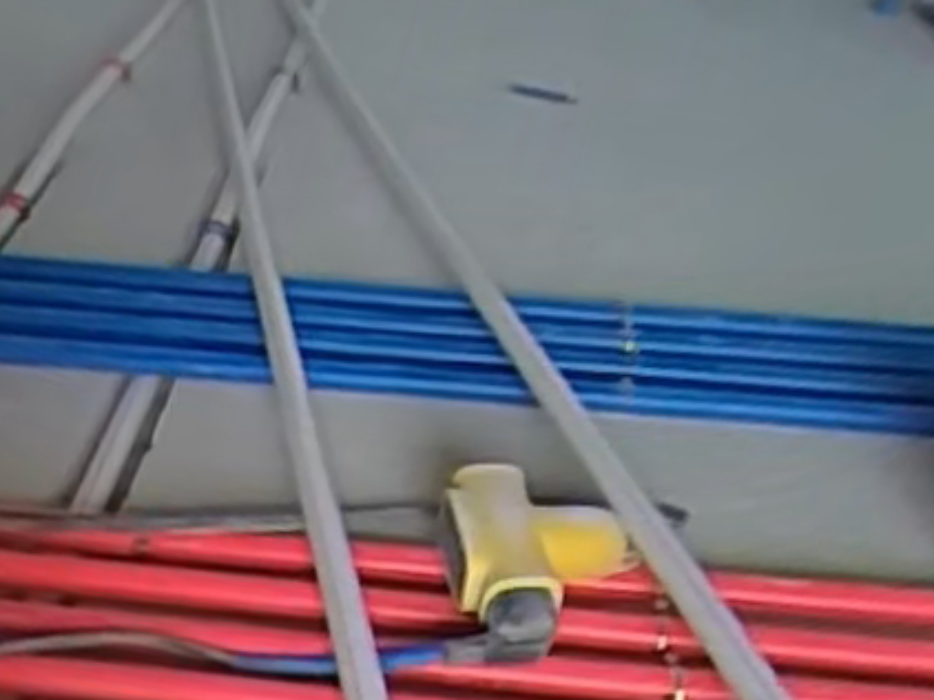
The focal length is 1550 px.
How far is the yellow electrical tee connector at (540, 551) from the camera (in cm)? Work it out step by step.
Edge pixels: (443, 553), (636, 553)
True size: about 9.9 cm
Size in the image = 636 - 443 = 193 px
Distance from the camera = focal length * true size / size in the image = 1550 * 9.9 / 193 = 79.5 cm
